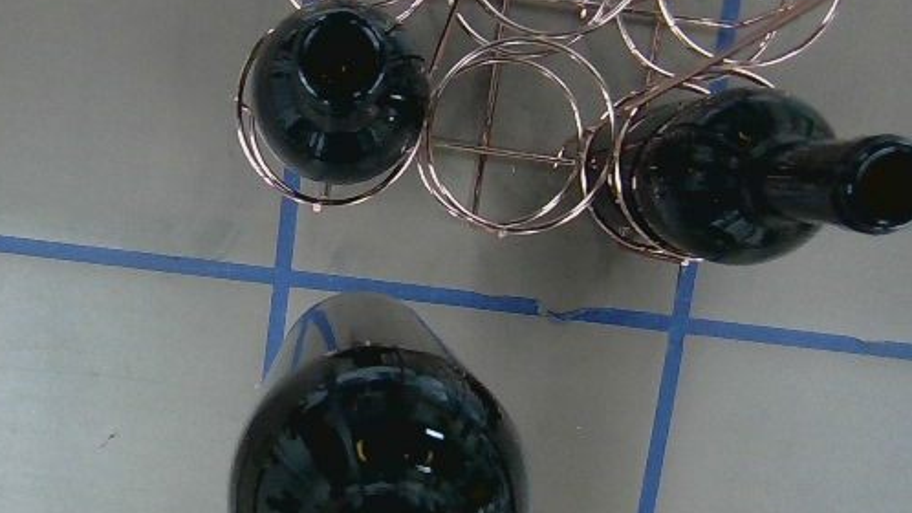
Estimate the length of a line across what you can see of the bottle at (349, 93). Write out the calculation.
True span ≈ 6.9 cm
Opposite edges: (253, 93), (427, 93)
Apparent span = 427 - 253 = 174 px
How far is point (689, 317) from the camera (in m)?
0.50
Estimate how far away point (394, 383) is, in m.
0.18
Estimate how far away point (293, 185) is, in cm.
49.5
